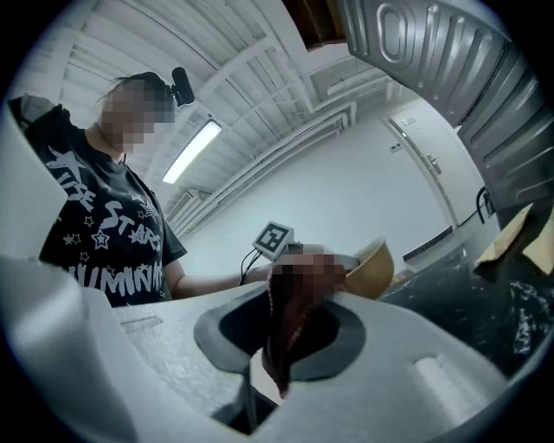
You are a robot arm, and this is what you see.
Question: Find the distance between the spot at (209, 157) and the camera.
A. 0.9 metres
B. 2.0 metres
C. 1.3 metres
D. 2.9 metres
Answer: B. 2.0 metres

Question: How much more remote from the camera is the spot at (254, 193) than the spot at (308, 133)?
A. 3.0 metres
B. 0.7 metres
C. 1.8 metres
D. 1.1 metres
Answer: B. 0.7 metres

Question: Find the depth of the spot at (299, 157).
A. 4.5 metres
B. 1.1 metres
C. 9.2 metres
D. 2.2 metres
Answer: D. 2.2 metres

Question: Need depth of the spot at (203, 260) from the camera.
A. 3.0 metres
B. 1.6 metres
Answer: A. 3.0 metres

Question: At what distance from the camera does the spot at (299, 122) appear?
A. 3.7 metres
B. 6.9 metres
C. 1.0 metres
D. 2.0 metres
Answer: D. 2.0 metres

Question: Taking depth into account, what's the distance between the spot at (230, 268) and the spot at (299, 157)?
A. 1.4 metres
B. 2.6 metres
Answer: B. 2.6 metres

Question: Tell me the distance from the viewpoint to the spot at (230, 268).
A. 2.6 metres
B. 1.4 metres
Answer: A. 2.6 metres

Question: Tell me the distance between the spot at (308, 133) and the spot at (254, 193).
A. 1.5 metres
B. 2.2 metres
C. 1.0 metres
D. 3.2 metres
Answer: A. 1.5 metres

